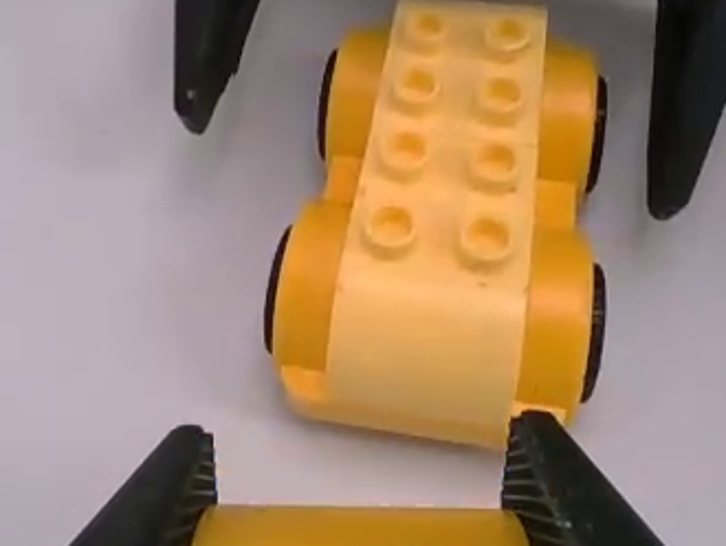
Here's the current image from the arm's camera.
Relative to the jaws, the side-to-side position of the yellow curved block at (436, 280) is 0.5 inches to the right.
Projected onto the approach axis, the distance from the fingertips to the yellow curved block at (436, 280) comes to 1.9 inches.
